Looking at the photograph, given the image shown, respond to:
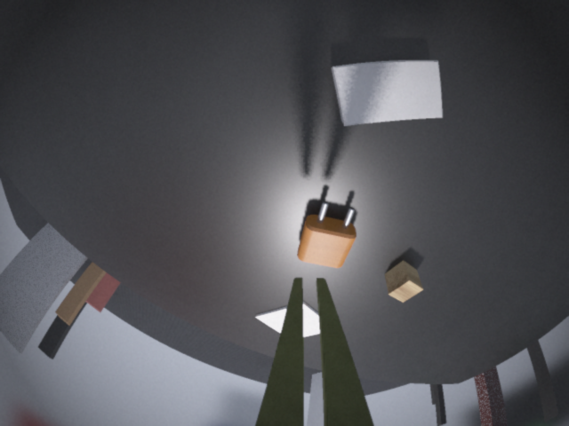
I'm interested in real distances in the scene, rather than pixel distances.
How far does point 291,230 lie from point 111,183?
0.613 ft

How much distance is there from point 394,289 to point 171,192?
0.212 meters

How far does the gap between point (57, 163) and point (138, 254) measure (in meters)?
0.168

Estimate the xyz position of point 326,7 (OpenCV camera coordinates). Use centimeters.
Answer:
(2.4, -11.6, 8.9)

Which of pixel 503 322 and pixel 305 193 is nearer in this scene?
pixel 305 193

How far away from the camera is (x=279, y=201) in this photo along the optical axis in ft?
0.551

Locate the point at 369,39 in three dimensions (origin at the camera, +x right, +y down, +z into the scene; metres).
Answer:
(0.048, -0.099, 0.096)

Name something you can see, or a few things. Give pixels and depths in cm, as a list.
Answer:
- plug (326, 239): 15.7 cm
- block (403, 281): 17.1 cm
- tile (277, 317): 26.1 cm

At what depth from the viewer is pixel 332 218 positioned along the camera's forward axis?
16.7cm

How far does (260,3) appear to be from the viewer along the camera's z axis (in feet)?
0.299

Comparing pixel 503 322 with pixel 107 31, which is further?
pixel 503 322

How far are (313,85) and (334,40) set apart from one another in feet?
0.103

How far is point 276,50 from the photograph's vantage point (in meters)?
0.108

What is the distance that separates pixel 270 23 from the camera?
99 millimetres

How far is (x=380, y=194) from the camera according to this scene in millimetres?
152

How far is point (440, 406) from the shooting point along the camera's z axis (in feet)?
3.008

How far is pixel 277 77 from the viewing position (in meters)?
0.118

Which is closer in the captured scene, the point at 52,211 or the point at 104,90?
the point at 104,90
